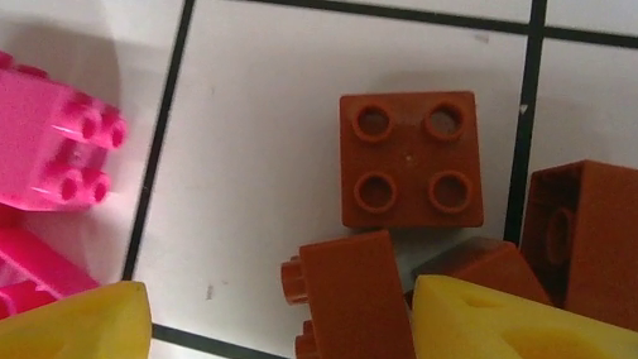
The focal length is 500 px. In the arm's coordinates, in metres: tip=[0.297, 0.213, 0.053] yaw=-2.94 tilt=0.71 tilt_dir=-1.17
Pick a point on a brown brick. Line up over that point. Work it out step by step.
Brown brick: pixel (359, 334)
Where the gripper would land: (286, 299)
Gap right in the picture ≈ 0.015 m
Gap up in the picture ≈ -0.006 m
Picture right, in the arm's axes = (cos(yaw), sin(yaw)) = (cos(-2.94), sin(-2.94)) = (-0.980, -0.200)
Picture up, in the arm's axes = (-sin(yaw), cos(yaw)) = (0.200, -0.980)
Move = gap right × picture right + gap up × picture up = 0.015 × (-0.980, -0.200) + (-0.006) × (0.200, -0.980) = (-0.016, 0.003) m
Goal = tip + move = (0.297, 0.213) + (-0.016, 0.003) = (0.281, 0.216) m
Distance to move = √((-0.016)² + 0.003²) = 0.016 m
Already lined up (within 0.02 m)? 0.016 < 0.02, so yes
